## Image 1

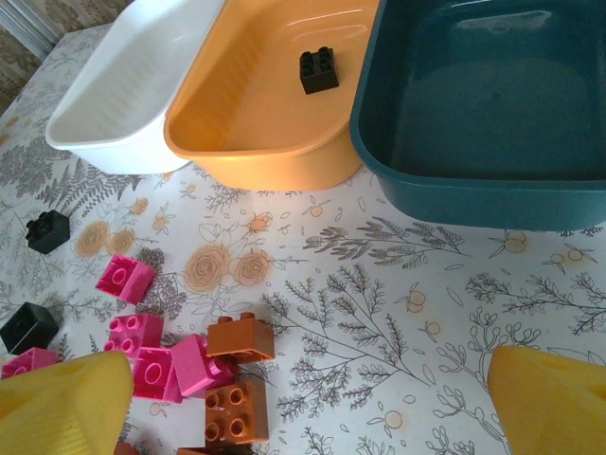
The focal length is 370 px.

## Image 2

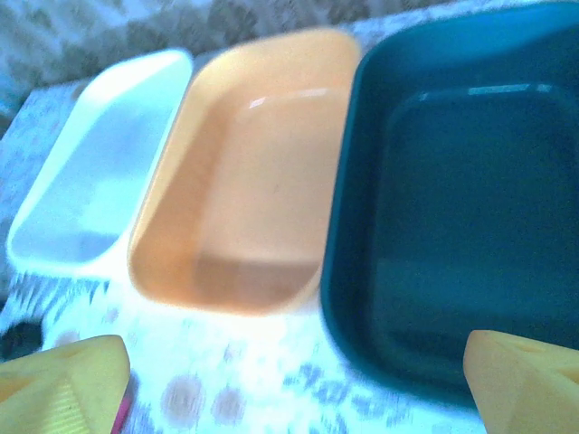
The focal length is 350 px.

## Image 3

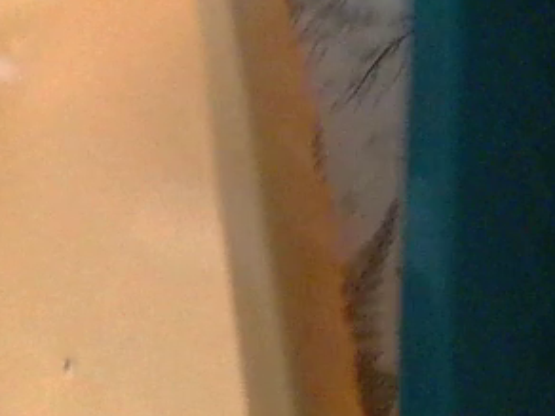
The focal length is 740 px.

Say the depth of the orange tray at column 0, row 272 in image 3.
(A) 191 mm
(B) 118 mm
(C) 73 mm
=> A
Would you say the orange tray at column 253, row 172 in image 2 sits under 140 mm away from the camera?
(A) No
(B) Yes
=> A
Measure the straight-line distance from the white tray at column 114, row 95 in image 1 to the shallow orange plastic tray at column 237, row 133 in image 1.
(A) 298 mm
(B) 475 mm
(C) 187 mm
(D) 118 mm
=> C
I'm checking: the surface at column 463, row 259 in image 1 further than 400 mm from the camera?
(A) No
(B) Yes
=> A
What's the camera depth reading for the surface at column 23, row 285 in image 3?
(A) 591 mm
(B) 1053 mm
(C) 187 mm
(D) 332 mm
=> C
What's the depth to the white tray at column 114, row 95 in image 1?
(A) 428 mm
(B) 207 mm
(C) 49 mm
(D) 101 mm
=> A
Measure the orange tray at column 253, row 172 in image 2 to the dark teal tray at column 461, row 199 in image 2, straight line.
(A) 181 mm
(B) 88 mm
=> A
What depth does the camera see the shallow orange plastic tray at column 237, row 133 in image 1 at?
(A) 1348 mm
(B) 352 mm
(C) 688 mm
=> B
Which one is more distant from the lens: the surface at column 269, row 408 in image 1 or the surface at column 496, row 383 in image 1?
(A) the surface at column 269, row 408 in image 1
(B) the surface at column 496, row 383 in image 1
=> A
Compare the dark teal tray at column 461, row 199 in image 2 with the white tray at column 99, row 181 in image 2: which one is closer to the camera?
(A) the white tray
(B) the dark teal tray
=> B
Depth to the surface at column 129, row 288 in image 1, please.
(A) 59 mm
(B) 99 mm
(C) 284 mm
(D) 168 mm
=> C
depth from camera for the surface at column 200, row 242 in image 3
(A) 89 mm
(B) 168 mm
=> B
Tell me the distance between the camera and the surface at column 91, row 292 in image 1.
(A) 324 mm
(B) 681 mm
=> A
